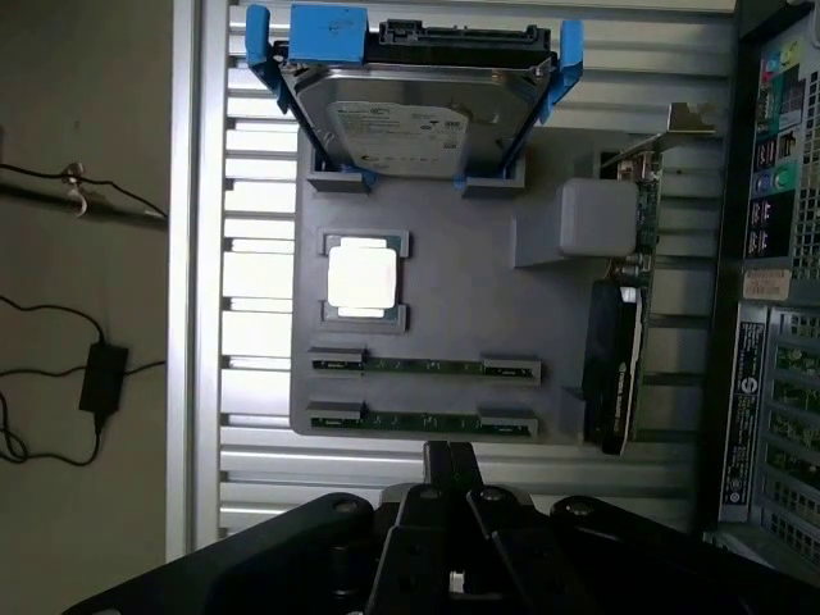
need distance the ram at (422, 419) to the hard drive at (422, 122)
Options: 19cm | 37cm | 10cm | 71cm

19cm

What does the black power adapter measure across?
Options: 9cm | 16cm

9cm

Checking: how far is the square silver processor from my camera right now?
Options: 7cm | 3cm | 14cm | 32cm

32cm

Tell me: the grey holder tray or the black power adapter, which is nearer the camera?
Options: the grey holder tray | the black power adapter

the grey holder tray

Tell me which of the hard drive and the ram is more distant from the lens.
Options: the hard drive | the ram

the ram

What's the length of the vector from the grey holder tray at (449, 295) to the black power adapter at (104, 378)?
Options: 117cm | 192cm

117cm

